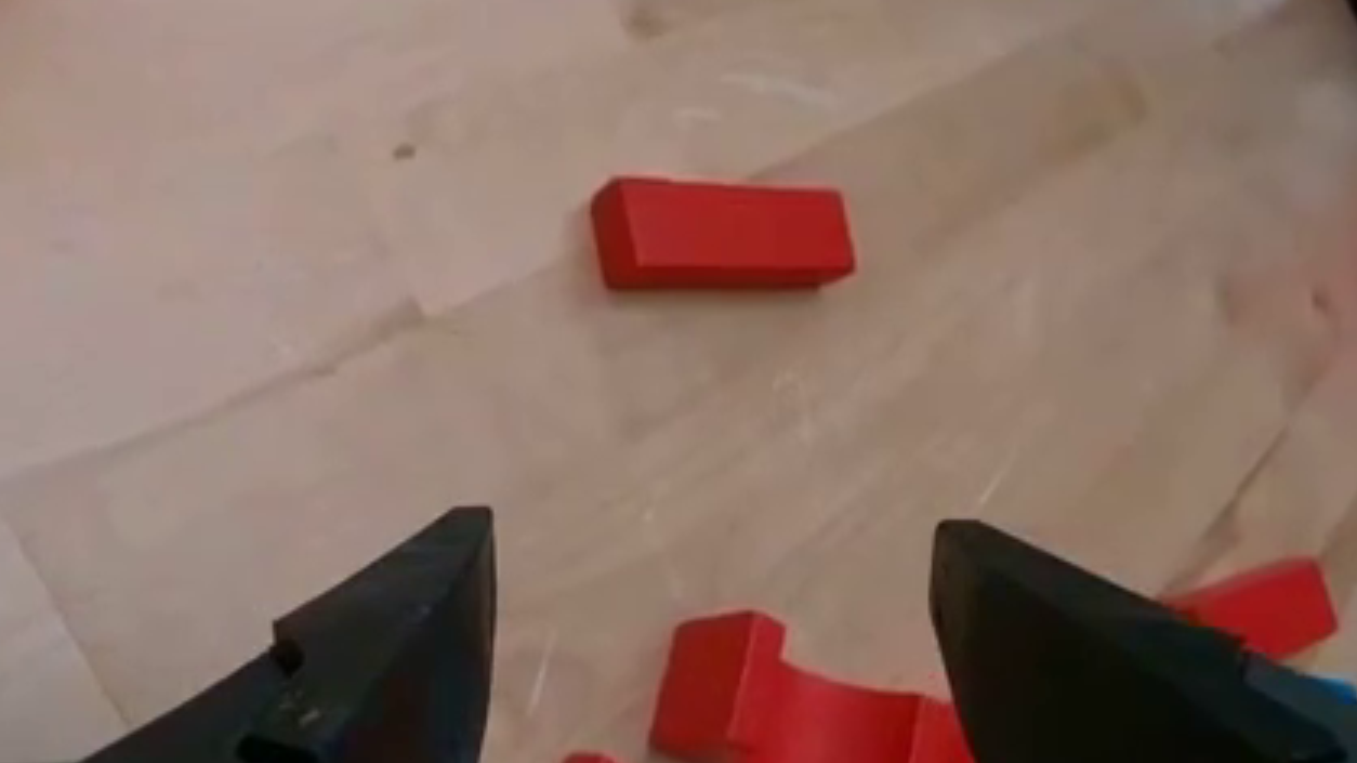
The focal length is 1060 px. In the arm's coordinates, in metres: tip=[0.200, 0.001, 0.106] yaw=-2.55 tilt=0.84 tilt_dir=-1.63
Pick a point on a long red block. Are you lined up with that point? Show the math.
Long red block: pixel (1270, 605)
Where the gripper would land if lowered vertically: (331, 636)
Gap right in the picture ≈ 0.325 m
Gap up in the picture ≈ 0.018 m
Picture right, in the arm's axes = (cos(yaw), sin(yaw)) = (cos(-2.55), sin(-2.55)) = (-0.830, -0.558)
Picture up, in the arm's axes = (-sin(yaw), cos(yaw)) = (0.558, -0.830)
Move = gap right × picture right + gap up × picture up = 0.325 × (-0.830, -0.558) + 0.018 × (0.558, -0.830) = (-0.260, -0.196) m
Goal = tip + move = (0.200, 0.001) + (-0.260, -0.196) = (-0.060, -0.195) m
Length of the move = √((-0.260)² + (-0.196)²) = 0.326 m
Lined up (within 0.02 m)? 0.326 ≥ 0.02, so no
